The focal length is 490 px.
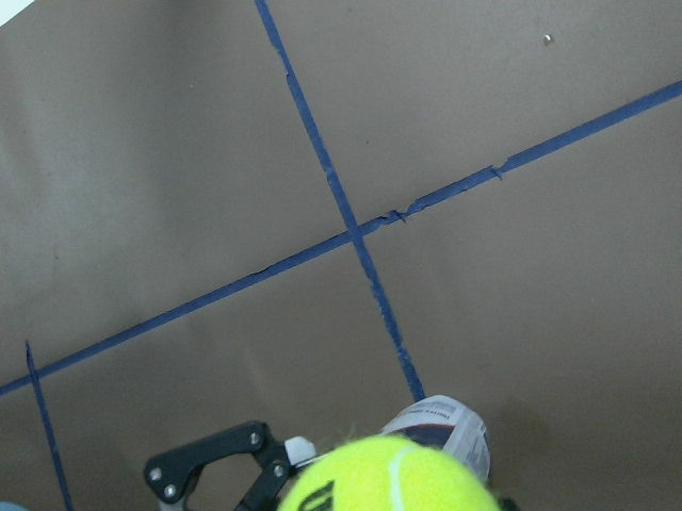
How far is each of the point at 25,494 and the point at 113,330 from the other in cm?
21.9

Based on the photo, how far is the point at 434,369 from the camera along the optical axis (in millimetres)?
402

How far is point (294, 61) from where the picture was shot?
45.3 cm

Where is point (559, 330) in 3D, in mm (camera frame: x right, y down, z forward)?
(165, 58, 373)

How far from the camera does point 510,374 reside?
1.256ft

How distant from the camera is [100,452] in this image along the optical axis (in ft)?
1.66

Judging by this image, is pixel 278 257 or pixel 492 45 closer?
pixel 492 45

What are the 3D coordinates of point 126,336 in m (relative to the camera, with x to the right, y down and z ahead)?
(-0.220, 0.085, 0.502)

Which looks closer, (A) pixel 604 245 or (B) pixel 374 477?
(B) pixel 374 477

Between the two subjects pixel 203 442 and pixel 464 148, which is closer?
pixel 203 442

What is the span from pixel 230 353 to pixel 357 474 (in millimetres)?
355

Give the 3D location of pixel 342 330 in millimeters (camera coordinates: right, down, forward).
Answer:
(0, 67, 428)

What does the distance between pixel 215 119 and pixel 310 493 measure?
415 mm

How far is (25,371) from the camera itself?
0.54 meters

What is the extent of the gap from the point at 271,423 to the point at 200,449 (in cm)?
21.4

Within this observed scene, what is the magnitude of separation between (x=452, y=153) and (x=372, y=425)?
237 millimetres

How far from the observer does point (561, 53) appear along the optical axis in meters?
0.38

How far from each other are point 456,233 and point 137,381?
345 mm

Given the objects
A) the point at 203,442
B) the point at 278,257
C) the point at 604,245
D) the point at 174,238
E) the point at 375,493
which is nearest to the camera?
the point at 375,493

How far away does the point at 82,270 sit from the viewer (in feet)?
1.72

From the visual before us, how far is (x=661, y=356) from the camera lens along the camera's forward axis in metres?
0.35

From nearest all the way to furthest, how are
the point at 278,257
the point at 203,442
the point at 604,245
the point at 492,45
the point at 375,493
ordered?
the point at 375,493 < the point at 203,442 < the point at 604,245 < the point at 492,45 < the point at 278,257

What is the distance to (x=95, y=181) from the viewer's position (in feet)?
1.72
